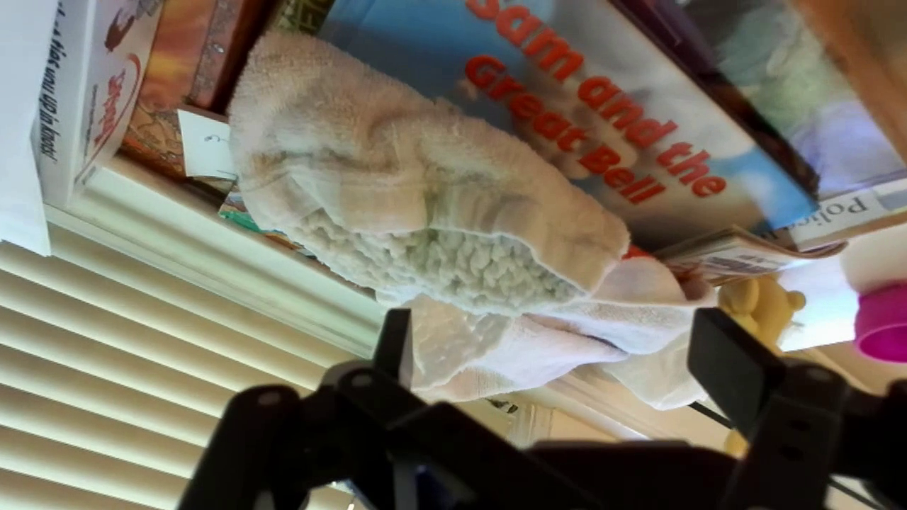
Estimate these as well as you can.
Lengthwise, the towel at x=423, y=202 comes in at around 153 millimeters.
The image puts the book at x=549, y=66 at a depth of 185 millimeters.
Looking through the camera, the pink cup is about 324 millimeters away.
